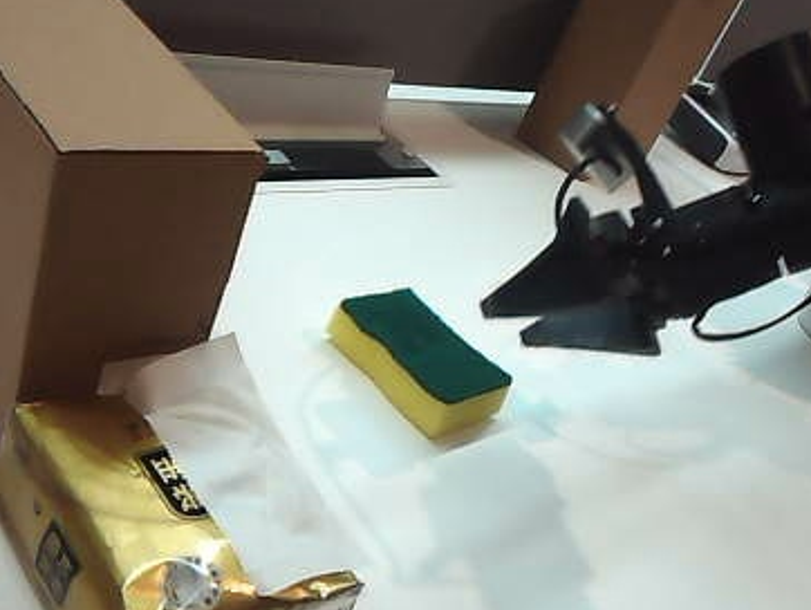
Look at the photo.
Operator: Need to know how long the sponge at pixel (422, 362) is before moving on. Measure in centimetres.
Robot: 11.5 centimetres
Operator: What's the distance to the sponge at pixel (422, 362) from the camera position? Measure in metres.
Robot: 0.620 metres
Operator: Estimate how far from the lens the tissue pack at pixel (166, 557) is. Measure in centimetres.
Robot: 38.0 centimetres
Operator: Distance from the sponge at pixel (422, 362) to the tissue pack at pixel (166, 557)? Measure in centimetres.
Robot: 27.2 centimetres
